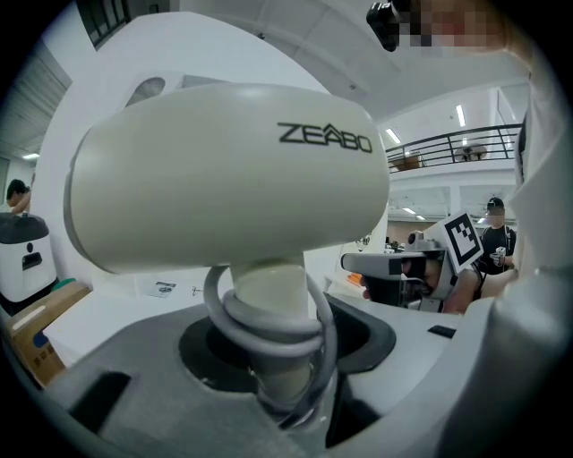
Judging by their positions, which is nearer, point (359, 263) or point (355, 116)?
point (355, 116)

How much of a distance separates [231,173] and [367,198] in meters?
0.067

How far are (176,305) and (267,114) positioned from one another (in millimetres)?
754

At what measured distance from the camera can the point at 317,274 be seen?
113.4 cm

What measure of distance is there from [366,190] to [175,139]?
0.088 metres

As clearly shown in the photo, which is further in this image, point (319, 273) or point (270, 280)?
point (319, 273)

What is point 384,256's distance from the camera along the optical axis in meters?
0.134

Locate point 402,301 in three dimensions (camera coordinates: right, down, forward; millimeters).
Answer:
(172, 109, 150)

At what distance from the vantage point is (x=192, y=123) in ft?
0.119

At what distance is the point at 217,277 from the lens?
0.246 ft

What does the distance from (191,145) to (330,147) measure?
0.056 m

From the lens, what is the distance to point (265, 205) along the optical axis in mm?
50

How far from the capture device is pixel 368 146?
0.062 metres

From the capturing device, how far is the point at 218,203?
44mm

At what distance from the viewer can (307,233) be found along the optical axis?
0.063 m

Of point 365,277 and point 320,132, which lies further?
point 365,277

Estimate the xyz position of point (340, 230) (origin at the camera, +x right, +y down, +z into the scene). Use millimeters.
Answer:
(29, 1, 70)

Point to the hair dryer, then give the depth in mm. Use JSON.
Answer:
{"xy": [225, 171], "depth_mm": 42}
